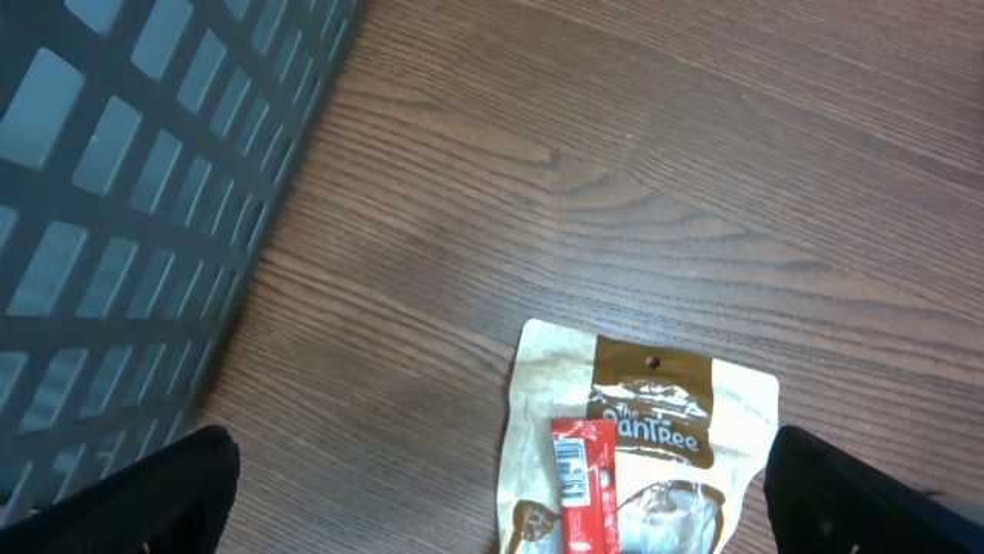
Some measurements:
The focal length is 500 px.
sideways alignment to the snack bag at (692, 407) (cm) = 11 right
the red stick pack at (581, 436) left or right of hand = right
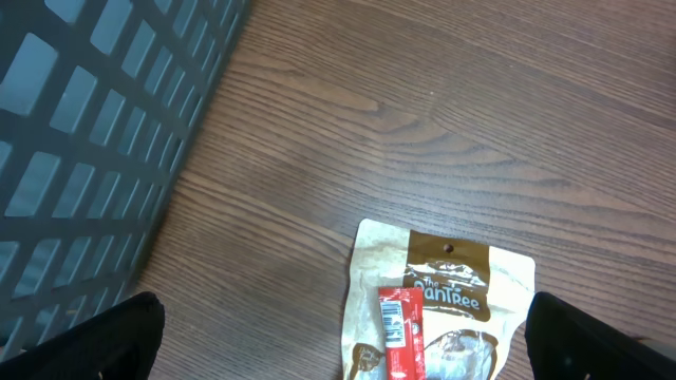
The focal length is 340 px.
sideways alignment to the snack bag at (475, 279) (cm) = 11 right
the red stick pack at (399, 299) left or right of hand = right
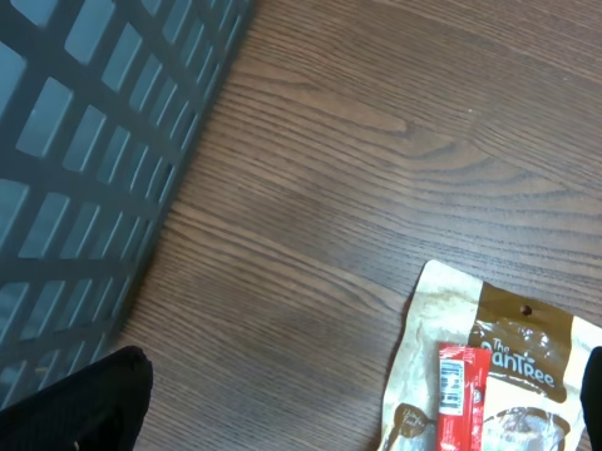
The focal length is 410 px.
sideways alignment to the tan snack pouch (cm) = 12 right
